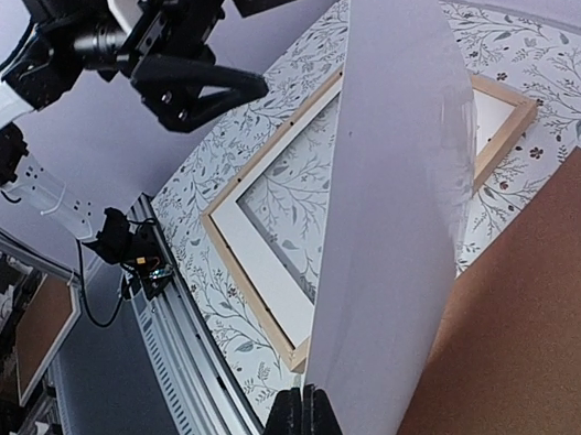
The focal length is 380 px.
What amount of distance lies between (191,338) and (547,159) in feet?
1.83

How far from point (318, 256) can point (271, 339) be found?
12.6 cm

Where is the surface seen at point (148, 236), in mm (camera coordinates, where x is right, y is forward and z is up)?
(-299, 753, -40)

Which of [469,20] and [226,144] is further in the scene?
[226,144]

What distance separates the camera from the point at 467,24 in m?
0.53

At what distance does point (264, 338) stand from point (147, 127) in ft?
1.83

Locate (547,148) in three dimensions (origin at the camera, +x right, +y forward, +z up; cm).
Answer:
(30.5, 37.0, 8.2)

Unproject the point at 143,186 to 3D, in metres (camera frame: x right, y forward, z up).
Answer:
(-0.358, 0.869, 0.074)

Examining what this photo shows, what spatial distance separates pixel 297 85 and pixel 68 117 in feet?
1.61

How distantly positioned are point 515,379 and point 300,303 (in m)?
0.27

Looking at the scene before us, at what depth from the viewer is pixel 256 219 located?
1.956 ft

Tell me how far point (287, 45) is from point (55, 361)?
3.281ft

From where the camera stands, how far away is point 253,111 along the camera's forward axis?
2.480 feet

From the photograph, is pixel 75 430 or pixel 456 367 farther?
pixel 75 430

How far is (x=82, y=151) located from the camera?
29.31 inches

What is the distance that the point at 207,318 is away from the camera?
55.9 cm

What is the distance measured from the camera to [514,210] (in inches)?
14.46

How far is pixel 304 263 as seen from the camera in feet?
1.65

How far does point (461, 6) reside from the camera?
1.822 ft

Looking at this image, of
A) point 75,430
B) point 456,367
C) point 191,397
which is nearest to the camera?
point 456,367

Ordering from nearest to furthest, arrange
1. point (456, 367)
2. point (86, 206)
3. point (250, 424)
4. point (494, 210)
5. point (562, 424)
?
point (562, 424) < point (456, 367) < point (494, 210) < point (250, 424) < point (86, 206)

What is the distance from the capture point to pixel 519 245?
34.6cm
